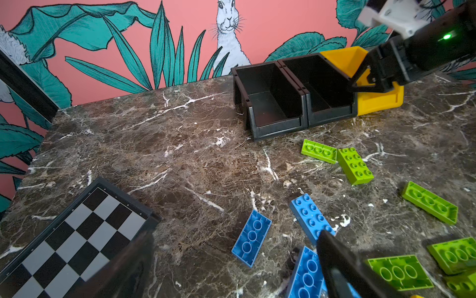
Input: Which appears later when sweeping across the photo from right to left, the blue brick @ 252,237 or the lime green studded plastic brick @ 400,270?
Output: the blue brick
Input: If the wrist turned the camera toward the lime green studded plastic brick @ 400,270, would it be turning right or left?
Output: right
